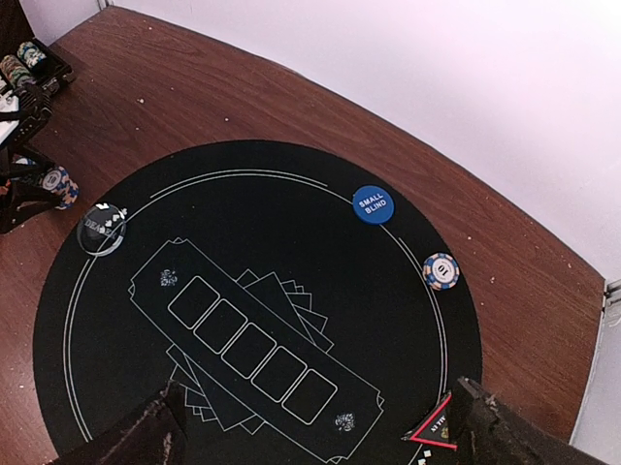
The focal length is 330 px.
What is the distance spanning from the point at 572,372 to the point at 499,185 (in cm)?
28.2

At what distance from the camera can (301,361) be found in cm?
29.0

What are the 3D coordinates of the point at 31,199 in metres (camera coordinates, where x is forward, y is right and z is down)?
(0.249, -0.290, -0.032)

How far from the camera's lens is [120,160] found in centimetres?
35.5

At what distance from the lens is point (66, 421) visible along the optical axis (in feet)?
0.735

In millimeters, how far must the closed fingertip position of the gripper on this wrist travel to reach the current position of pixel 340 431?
219

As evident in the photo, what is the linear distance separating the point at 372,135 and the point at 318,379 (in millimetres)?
305

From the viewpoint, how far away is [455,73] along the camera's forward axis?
0.334 m

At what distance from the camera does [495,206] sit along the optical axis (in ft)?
1.315

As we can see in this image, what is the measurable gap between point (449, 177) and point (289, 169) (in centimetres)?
21.0

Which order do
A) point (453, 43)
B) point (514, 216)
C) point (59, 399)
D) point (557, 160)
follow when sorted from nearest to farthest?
point (59, 399) < point (453, 43) < point (557, 160) < point (514, 216)

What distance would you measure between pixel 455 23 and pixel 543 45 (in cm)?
9.9

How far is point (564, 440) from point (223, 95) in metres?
0.651

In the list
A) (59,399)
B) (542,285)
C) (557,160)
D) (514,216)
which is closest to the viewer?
(59,399)

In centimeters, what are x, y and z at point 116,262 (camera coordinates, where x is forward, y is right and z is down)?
(30.2, -20.8, 3.4)

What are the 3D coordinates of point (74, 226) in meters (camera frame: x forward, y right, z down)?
(0.312, -0.280, -0.004)

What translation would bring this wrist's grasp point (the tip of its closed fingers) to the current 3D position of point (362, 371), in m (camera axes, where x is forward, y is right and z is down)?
(0.200, 0.043, 0.080)

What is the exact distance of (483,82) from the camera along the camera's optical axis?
1.061ft

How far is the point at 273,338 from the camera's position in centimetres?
29.6

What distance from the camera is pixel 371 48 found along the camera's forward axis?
0.372 meters

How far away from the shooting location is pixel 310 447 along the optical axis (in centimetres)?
25.6

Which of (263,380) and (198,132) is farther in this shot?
(198,132)

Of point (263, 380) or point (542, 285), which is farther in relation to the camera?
point (542, 285)

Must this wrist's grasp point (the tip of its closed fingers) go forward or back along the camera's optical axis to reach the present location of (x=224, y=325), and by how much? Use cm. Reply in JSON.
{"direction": "forward", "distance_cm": 20.2}

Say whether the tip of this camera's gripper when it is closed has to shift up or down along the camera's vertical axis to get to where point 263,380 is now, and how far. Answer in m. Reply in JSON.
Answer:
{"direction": "down", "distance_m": 0.083}

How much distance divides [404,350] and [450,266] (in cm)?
10.3

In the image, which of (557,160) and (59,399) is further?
(557,160)
